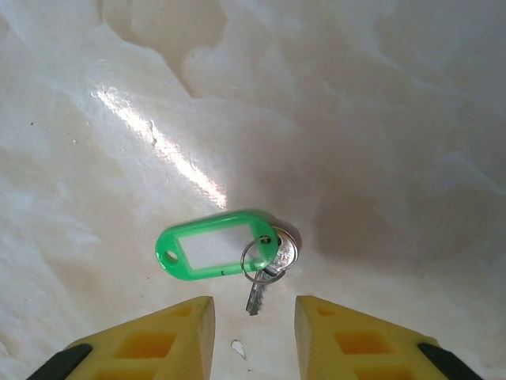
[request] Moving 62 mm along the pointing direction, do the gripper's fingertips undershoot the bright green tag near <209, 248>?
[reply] no
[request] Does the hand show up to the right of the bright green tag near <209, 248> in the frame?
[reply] yes
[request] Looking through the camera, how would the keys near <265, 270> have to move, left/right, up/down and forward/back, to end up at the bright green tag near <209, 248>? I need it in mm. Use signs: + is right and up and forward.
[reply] (-21, +8, +3)
